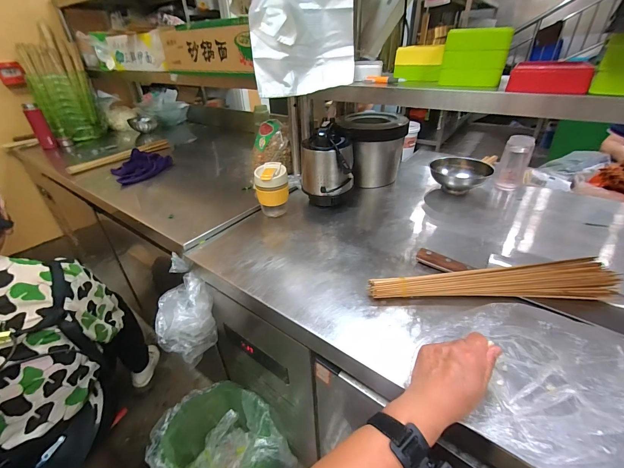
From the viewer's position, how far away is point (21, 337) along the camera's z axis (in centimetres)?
56.1

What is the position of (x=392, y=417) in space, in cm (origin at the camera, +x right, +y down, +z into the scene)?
(8.7, 20.0, 31.8)

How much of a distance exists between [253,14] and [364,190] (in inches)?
21.39

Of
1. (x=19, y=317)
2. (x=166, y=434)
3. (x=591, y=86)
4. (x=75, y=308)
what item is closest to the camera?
(x=591, y=86)

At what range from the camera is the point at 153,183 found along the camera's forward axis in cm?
101.4

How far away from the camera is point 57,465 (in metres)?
0.632

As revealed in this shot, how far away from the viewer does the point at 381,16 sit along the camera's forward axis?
87.1cm

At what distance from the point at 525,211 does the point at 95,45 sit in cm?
205.4

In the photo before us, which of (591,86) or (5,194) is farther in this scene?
(5,194)

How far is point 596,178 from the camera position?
1.100 metres

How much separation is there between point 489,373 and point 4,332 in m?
0.811

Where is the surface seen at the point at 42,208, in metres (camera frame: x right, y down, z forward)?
(-1.589, -0.151, 1.733)

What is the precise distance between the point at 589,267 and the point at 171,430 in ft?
3.253

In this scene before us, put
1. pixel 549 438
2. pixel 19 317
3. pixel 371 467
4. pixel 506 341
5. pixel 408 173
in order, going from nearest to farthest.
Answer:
1. pixel 371 467
2. pixel 549 438
3. pixel 506 341
4. pixel 19 317
5. pixel 408 173

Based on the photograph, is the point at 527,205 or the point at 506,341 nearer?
the point at 506,341

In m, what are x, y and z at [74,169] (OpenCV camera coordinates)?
(-0.870, -0.236, 1.076)

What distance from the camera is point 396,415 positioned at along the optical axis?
31.9 cm

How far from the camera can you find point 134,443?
1049mm

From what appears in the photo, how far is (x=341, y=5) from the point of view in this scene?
68.0 centimetres

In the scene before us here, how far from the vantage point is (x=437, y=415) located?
0.320 meters

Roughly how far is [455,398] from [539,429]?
9.6 cm

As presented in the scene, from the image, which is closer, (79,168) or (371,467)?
(371,467)

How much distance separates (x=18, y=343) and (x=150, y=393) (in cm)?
73.3
